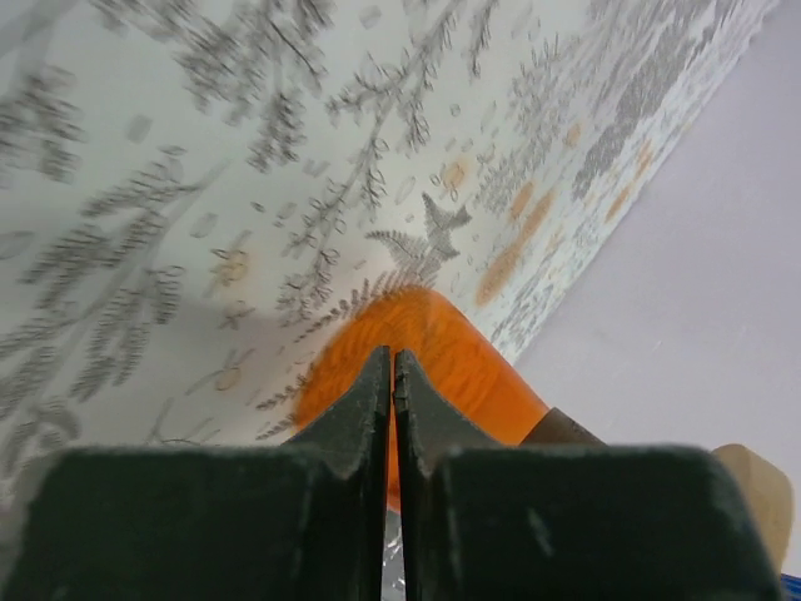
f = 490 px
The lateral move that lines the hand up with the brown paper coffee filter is 4.4 inches right.
